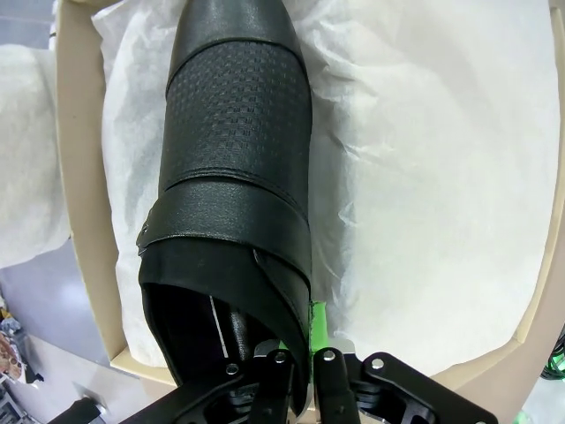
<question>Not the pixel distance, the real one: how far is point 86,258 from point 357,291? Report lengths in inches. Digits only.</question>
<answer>8.3</answer>
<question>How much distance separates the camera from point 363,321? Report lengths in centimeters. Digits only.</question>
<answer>18.5</answer>
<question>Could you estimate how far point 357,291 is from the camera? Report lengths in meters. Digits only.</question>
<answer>0.178</answer>
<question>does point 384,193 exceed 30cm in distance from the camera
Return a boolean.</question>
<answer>false</answer>
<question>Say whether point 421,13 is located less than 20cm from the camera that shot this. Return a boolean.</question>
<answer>true</answer>
